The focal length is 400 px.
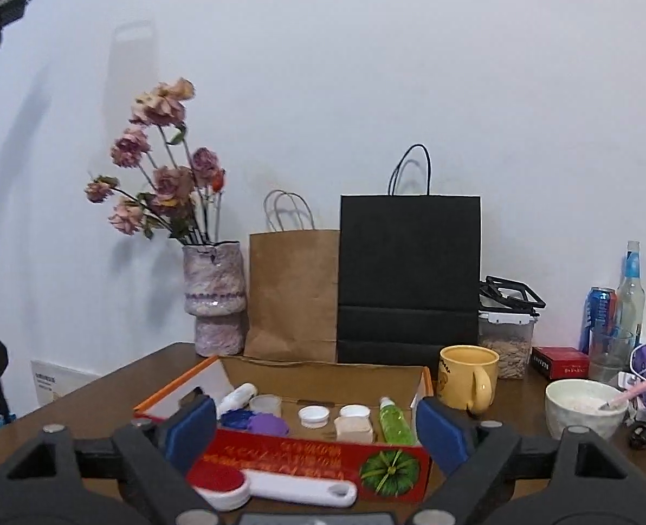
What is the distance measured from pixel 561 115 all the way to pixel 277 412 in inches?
30.31

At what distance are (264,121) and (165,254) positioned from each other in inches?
16.22

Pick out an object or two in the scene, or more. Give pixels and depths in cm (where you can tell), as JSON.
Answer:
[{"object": "purple gear-shaped lid", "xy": [266, 423]}, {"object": "beige plug adapter", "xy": [353, 429], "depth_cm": 44.8}, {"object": "green spray bottle", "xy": [395, 426], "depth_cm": 46.4}, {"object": "black bag", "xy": [409, 274], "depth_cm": 69.6}, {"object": "brown paper bag", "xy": [292, 296], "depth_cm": 80.6}, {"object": "white bowl", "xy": [585, 407]}]

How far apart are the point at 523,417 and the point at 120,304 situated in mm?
1021

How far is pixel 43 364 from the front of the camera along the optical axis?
1.173 meters

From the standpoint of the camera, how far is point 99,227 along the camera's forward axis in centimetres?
102.9

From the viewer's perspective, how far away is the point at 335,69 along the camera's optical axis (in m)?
0.808

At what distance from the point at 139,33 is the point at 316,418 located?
1.108 m

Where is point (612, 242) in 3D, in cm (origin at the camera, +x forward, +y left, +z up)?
(67.5, -59.3, 5.8)

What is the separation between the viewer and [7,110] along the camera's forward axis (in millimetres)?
1148

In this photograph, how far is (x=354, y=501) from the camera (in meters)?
0.352

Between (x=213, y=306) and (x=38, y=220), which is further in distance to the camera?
(x=38, y=220)

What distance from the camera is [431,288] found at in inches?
26.95

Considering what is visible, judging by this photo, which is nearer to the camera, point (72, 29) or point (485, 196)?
point (485, 196)

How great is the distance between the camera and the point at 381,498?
13.83 inches

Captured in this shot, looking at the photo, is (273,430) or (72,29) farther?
(72,29)

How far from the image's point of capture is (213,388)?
57.3 centimetres

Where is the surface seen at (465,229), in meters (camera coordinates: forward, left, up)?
(0.661, -0.242, 0.060)
